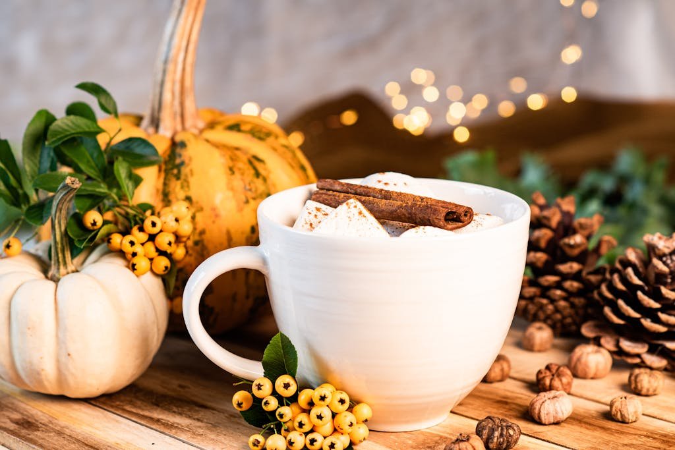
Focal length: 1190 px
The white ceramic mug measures 127 mm across.
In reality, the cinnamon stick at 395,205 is 12 mm wide.
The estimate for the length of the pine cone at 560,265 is 66 mm.
